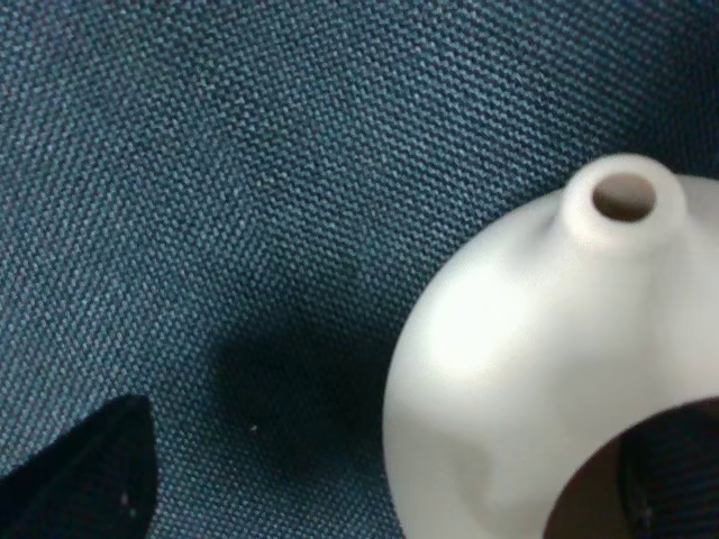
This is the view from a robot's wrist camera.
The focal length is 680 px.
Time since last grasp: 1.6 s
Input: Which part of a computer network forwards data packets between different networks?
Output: a router
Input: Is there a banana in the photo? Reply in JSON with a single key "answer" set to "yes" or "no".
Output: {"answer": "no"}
Input: How far off is the teapot at 506,370 from whoever took this picture? Roughly is fine.
Output: 90 mm.
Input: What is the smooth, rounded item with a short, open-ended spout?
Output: a white ceramic-looking pot
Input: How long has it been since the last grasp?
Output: It has been 1.6 s since the last grasp.
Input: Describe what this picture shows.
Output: A glossy white rounded vessel with a short spout and a wide opening sits on dark blue woven fabric, with dark gripper tips at the lower edges.
